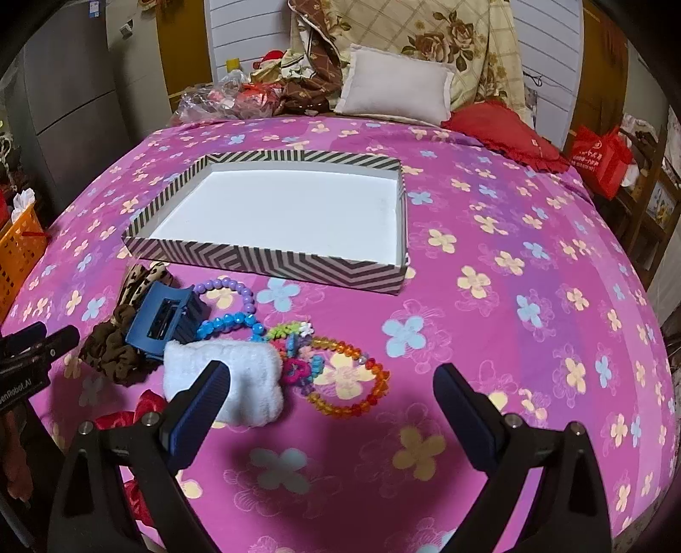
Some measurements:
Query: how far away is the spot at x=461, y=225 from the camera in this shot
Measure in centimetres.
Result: 29.7 cm or so.
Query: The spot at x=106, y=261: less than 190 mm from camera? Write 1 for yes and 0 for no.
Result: 0
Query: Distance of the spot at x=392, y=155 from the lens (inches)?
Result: Maybe 17.1 in.
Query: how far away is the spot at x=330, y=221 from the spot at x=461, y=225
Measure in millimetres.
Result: My estimate is 169 mm.
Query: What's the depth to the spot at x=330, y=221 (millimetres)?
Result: The spot at x=330, y=221 sits about 296 mm away.
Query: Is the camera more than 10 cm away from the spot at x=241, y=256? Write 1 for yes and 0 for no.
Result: 1
